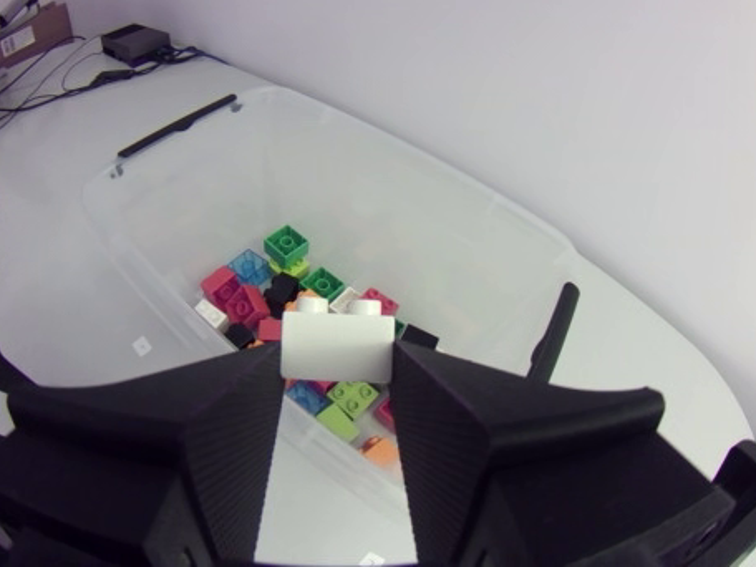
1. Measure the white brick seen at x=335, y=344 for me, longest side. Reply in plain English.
Maybe 3cm.
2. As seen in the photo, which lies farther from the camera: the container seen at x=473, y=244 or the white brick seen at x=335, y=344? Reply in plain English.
The container, it's more distant.
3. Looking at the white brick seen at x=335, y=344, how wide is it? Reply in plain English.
I'd put it at 2cm.
